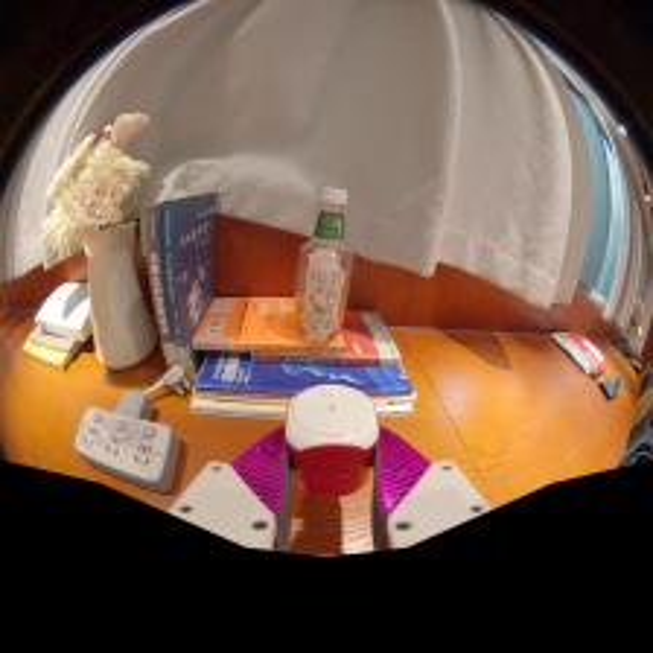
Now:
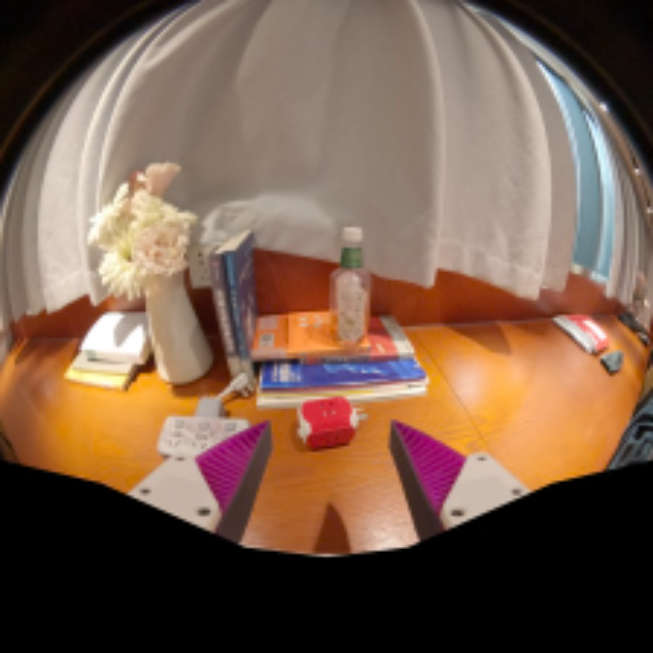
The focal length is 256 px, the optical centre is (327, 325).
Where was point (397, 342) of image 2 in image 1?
[380, 344]
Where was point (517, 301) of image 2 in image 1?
[520, 311]
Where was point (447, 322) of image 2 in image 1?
[439, 326]
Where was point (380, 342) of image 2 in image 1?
[357, 341]
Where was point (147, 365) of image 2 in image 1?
[89, 344]
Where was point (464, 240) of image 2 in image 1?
[470, 231]
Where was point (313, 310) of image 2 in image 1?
[281, 295]
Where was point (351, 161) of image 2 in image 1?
[344, 122]
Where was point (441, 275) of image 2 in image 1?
[440, 269]
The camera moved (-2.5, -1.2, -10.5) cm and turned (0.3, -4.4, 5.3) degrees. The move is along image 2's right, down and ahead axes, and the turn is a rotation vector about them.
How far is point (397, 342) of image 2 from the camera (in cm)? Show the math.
Same point in image 1: (380, 344)
Lens distortion: small
With the camera's turn undone = (380, 344) rotated by (-0.3, 4.4, -5.3) degrees = (403, 340)
Disparity in x = 403 − 397 = 6 px, too small to triangulate
Estimated depth ≈ 49.6 cm
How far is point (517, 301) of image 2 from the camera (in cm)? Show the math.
Same point in image 1: (520, 311)
Lens distortion: too large to triangulate
Estimated depth ≈ 63.1 cm
